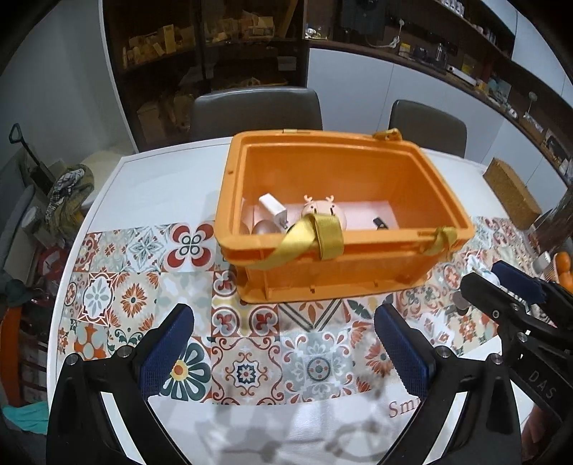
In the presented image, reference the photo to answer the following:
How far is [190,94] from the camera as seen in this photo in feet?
2.674

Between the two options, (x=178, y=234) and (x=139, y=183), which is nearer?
(x=178, y=234)

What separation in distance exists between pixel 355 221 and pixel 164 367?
0.347m

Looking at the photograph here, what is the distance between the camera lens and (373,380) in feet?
0.761

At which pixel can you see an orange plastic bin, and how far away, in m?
(358,272), 0.257 m

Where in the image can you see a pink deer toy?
(322,209)

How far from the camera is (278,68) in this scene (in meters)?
1.058

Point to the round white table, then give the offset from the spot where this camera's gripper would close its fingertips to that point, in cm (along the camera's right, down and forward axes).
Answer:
[150,179], offset (-31.9, -18.9, 31.3)

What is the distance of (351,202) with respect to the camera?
15.15 inches

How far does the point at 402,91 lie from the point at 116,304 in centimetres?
125.7

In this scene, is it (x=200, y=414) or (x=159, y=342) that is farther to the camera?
(x=200, y=414)

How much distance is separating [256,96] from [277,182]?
364 mm

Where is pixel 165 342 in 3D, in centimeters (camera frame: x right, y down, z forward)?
(-5.1, 4.3, 7.8)

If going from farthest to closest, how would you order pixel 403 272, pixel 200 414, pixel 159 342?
pixel 403 272 > pixel 200 414 > pixel 159 342

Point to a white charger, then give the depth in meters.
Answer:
(274, 209), 0.325 meters

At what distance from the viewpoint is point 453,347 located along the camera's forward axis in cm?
24.5

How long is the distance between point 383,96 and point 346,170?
80.3cm

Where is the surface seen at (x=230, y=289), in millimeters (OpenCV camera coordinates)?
(-76, 65, 301)

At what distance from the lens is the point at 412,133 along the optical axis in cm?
55.4

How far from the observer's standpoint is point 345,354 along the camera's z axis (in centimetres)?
25.4

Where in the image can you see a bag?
(66, 193)

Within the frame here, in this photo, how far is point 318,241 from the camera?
0.174 m
